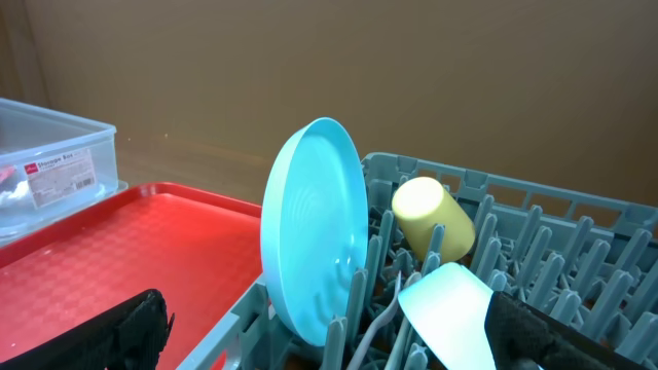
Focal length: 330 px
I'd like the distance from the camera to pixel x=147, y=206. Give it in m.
~0.485 meters.
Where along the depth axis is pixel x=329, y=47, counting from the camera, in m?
~0.579 meters.
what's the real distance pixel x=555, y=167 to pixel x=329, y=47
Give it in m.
~0.417 meters.
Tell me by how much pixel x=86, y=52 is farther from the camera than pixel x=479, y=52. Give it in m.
~0.276 meters.
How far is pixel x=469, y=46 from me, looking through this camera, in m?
~0.504 meters.
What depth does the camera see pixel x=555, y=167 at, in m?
~0.520 meters.
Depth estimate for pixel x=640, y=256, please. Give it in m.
~0.374 meters.
